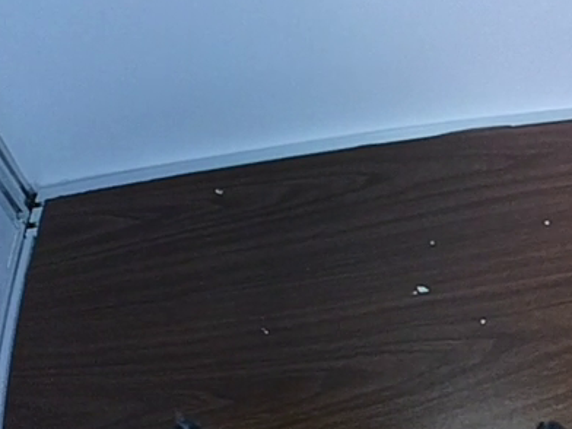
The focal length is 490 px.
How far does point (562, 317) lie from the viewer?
339 mm

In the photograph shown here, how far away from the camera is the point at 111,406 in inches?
13.69

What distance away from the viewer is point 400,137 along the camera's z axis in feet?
1.62

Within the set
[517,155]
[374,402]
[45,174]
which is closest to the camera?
[374,402]

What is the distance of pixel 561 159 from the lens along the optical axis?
446 millimetres

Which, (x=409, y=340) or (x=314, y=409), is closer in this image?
(x=314, y=409)

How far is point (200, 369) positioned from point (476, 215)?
27.1cm

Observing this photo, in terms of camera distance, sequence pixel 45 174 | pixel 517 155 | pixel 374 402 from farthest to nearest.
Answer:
pixel 45 174 → pixel 517 155 → pixel 374 402

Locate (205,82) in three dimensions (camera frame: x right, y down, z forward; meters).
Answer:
(-0.080, -0.126, 0.461)

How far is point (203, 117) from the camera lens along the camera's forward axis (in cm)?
49.2

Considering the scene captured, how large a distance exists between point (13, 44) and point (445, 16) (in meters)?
0.41

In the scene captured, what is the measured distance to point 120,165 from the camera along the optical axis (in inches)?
20.76

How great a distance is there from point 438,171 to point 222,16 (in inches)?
9.84

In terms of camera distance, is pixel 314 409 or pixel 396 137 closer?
pixel 314 409

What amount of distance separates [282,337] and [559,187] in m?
0.30

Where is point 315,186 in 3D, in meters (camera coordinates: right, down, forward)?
(0.028, -0.027, 0.465)

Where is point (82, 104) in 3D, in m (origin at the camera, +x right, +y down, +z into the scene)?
(-0.209, -0.108, 0.463)

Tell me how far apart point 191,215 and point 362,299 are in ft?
0.60

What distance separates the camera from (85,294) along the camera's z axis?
16.47 inches

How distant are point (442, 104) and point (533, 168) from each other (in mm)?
121

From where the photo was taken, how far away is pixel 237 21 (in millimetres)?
415

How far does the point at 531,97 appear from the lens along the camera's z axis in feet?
1.63

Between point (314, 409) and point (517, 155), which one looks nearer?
point (314, 409)
